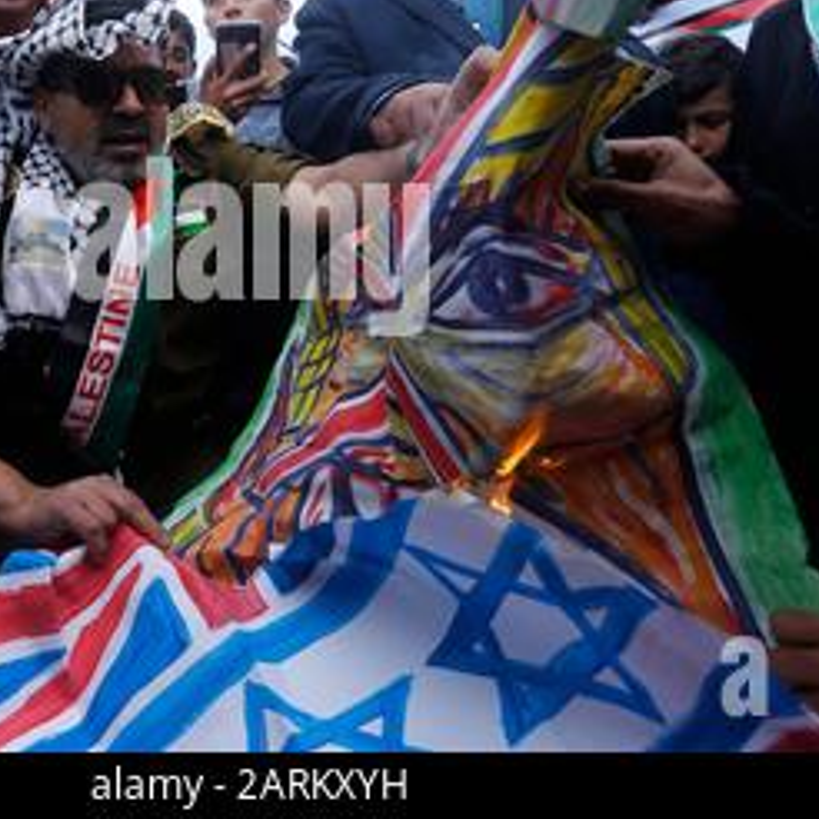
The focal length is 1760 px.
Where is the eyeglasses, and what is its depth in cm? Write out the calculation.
Location: (114, 84)
Opposite edges: (61, 78), (171, 88)
Span in the image = sqrt((171 - 61)**2 + (88 - 78)**2) = 110 px
Real span ~ 13.2 cm
Distance = focal length * real span / span in the image = 1760 * 13.2 / 110 = 211.2 cm
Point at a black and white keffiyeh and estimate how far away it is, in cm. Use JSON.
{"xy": [24, 171], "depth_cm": 206.6}
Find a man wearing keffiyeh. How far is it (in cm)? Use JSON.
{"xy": [24, 317], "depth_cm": 196.4}
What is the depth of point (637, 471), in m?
1.401
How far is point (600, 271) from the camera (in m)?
1.413
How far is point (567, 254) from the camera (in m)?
1.409
